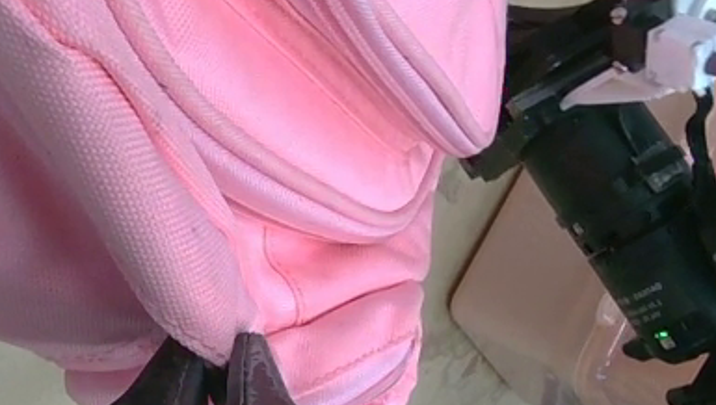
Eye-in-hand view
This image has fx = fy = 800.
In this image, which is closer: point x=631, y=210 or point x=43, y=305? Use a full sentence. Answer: Between point x=631, y=210 and point x=43, y=305, the one more in the foreground is point x=43, y=305.
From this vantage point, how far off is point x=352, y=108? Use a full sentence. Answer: Looking through the camera, point x=352, y=108 is about 15.2 centimetres away.
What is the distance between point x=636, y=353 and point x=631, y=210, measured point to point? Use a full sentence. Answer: The real-world distance between point x=636, y=353 and point x=631, y=210 is approximately 7.2 centimetres.
